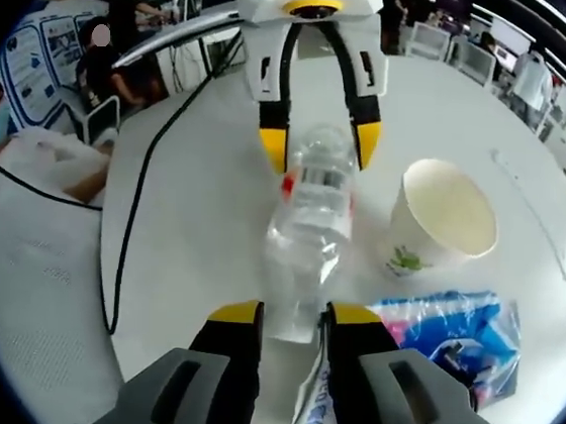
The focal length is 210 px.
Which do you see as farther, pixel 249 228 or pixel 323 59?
pixel 323 59

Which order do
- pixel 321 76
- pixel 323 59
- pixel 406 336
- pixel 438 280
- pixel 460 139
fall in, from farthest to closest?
pixel 323 59
pixel 321 76
pixel 460 139
pixel 438 280
pixel 406 336

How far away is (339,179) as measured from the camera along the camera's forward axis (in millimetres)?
141

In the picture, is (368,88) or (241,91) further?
(241,91)

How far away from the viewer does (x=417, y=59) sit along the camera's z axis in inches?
20.21

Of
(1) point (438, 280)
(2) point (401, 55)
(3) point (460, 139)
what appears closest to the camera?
(1) point (438, 280)

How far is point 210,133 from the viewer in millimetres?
265

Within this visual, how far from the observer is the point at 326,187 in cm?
13.6

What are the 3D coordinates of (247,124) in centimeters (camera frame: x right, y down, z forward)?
(-4.9, -11.8, 26.9)

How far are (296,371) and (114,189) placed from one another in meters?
0.297

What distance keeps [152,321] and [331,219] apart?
166 mm

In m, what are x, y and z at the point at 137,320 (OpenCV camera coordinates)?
(-0.129, 0.096, 0.138)

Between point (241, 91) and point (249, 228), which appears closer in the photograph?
point (249, 228)

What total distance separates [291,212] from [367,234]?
83 millimetres

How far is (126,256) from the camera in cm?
17.2

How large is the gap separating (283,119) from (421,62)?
0.758m

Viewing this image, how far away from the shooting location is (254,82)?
0.133 meters

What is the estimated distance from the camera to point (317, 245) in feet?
0.402

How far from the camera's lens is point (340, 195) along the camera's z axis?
134mm

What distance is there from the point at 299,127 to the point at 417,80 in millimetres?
399

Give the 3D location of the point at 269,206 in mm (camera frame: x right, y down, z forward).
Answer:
(-12, -5, 195)

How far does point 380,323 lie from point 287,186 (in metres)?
0.101

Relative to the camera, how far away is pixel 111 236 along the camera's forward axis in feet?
0.609
